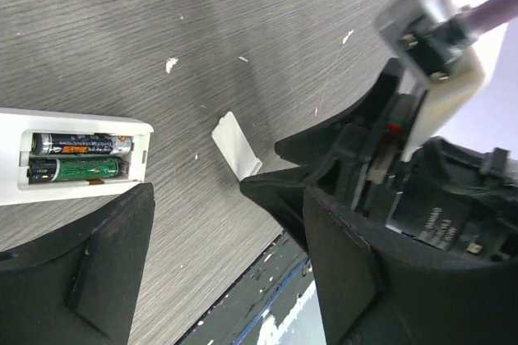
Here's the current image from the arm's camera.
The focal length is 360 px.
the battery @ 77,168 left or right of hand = left
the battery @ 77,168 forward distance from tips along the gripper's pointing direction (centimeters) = 1.0
